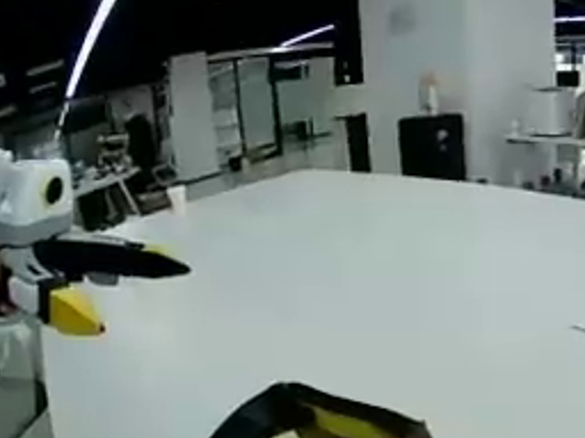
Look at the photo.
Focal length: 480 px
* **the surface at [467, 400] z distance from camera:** 403 millimeters
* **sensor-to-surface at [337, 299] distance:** 691 millimeters
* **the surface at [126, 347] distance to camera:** 677 millimeters
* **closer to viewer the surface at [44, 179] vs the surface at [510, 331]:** The surface at [44, 179]
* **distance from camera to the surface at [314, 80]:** 6341 millimeters
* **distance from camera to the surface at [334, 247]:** 946 millimeters
